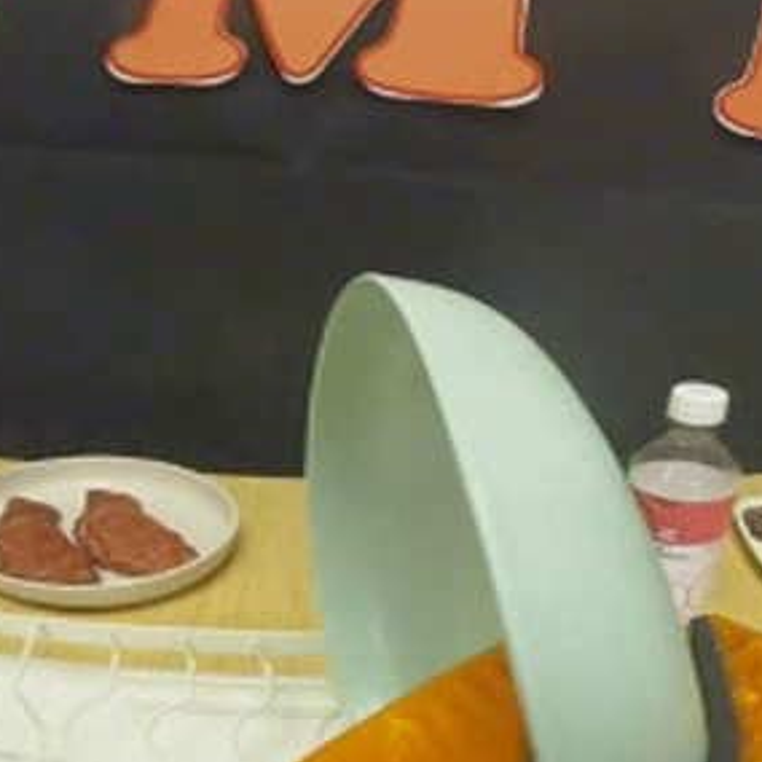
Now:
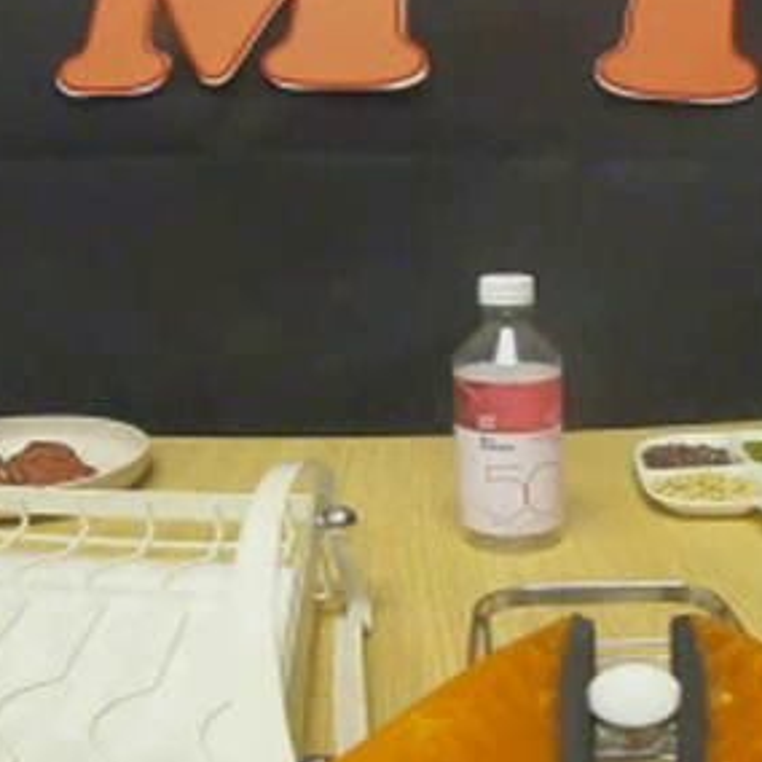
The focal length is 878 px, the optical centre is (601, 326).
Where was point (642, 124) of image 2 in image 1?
[751, 166]
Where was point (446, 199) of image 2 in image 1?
[538, 233]
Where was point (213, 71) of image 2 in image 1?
[297, 67]
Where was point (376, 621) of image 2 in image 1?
hidden
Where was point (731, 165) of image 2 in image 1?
out of view
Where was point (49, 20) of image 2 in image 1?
out of view
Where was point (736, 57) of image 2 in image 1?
out of view
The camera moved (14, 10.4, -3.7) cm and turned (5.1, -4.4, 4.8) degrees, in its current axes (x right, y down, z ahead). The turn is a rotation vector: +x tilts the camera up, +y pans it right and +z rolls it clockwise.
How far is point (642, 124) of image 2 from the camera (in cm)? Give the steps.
Same point in image 1: (751, 166)
Lens distortion: too large to triangulate
Estimated depth ≈ 76.7 cm
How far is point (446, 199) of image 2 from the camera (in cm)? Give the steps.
Same point in image 1: (538, 233)
Lens distortion: too large to triangulate
Estimated depth ≈ 74.8 cm
